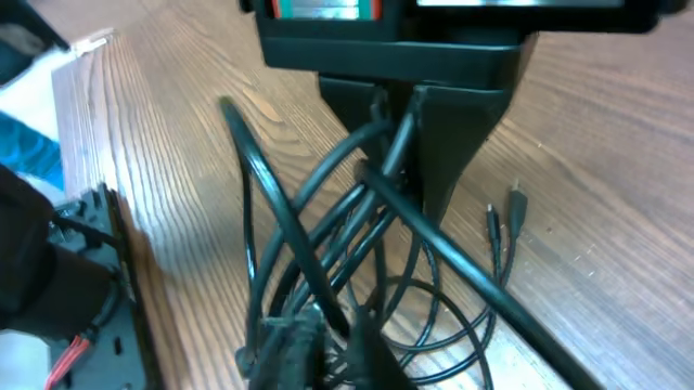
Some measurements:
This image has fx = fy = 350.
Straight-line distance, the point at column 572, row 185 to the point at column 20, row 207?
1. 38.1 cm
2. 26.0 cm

1. 38.1 cm

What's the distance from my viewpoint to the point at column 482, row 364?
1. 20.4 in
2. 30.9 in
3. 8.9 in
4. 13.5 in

3. 8.9 in

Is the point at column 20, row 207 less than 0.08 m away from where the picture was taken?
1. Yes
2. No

2. No

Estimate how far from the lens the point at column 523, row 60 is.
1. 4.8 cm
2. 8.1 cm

2. 8.1 cm

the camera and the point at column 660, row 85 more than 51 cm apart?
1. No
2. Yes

1. No

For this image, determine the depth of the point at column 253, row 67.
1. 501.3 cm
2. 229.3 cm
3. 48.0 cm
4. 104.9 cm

3. 48.0 cm

